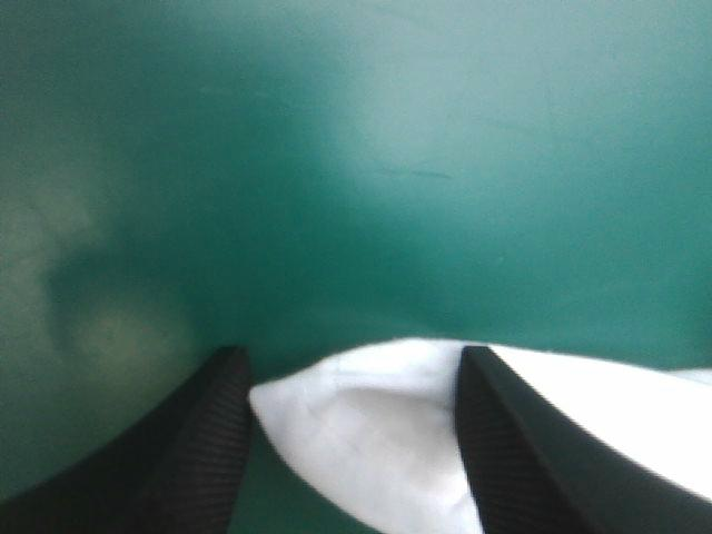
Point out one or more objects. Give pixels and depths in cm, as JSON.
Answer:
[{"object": "T-shirt", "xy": [366, 446], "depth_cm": 12.1}]

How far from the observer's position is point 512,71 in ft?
0.329

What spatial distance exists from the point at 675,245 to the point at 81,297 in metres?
0.119

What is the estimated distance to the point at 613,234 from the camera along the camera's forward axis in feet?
0.372

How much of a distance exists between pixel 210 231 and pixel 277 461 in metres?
0.056

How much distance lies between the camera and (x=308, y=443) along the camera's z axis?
11.8 centimetres

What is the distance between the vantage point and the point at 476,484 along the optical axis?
0.342 ft

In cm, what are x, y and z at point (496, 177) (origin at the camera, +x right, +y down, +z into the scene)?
(2.8, -1.2, 10.6)

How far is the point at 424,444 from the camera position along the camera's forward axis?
0.123 m

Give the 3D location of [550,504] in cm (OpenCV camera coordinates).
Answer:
(2.5, 3.3, 6.9)

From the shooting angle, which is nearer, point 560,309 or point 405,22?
point 405,22

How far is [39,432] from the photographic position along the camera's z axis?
11.2 cm

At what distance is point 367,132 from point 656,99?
0.055 meters

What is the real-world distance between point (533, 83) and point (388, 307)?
2.01 inches

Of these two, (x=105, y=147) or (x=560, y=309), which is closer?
(x=105, y=147)

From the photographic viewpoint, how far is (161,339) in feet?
0.357

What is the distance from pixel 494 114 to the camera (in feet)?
0.336
